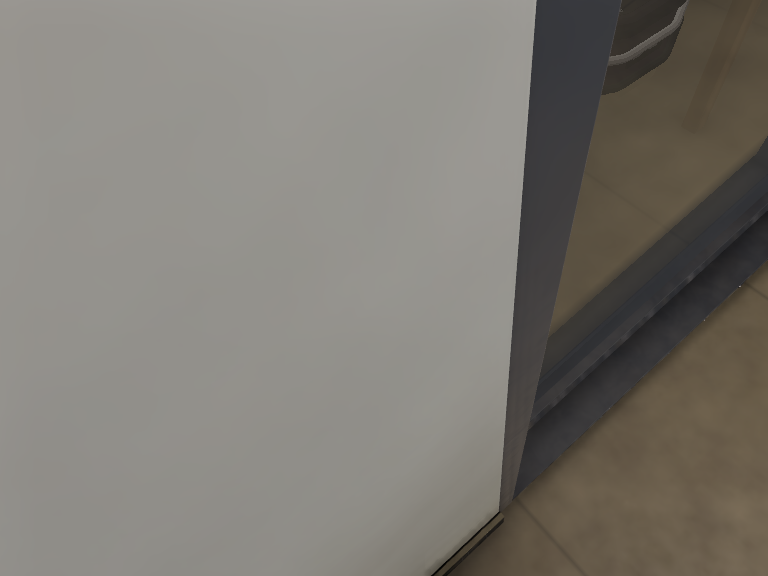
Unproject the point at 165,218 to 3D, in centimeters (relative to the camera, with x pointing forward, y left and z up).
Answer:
(9.0, 3.5, 1.1)

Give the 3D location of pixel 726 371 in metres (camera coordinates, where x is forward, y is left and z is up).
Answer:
(0.995, -0.605, -0.148)

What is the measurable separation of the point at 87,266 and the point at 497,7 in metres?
0.086

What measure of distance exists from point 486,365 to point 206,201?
0.201 metres

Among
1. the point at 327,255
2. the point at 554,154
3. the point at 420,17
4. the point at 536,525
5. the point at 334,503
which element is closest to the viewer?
the point at 420,17

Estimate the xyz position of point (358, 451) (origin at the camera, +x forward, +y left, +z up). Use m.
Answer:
(0.231, 0.010, -0.067)

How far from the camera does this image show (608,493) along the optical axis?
0.937m

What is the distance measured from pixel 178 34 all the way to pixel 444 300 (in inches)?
5.01

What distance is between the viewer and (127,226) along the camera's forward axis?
0.283 feet

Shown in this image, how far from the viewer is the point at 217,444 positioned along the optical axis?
0.493ft

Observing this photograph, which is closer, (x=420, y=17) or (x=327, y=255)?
(x=420, y=17)

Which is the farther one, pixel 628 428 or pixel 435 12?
pixel 628 428

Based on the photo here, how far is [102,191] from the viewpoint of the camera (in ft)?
0.261

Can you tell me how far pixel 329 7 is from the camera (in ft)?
0.274

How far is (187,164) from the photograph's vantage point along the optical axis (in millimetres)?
86

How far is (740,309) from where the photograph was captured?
1.042m

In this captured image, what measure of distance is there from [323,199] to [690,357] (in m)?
1.077

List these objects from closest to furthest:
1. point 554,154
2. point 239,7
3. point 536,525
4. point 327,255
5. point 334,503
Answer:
1. point 239,7
2. point 327,255
3. point 554,154
4. point 334,503
5. point 536,525

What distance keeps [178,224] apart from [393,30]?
0.158ft

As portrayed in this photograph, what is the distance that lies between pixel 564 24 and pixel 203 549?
19.3 cm

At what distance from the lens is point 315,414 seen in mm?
179

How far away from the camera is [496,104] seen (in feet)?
0.422
